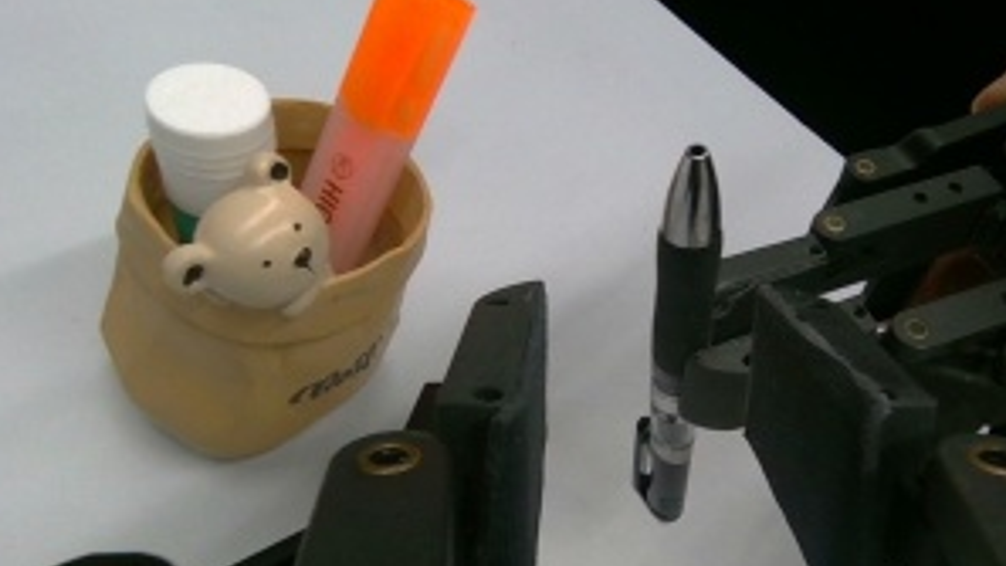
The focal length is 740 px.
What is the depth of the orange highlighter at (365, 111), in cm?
19.2
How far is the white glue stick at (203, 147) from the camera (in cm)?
15.7
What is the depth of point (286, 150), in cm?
22.1
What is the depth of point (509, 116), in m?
0.38
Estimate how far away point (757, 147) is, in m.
0.47
